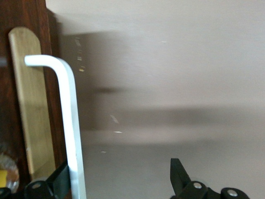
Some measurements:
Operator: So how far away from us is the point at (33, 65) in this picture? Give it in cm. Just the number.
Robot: 13.0
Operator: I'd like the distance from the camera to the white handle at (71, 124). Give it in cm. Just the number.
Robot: 12.3
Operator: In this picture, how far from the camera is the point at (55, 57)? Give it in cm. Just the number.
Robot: 12.2
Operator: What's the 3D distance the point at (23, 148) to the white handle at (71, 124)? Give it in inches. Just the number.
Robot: 2.0
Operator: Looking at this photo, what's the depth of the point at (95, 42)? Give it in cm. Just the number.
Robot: 25.3
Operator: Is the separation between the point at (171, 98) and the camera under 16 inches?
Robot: Yep
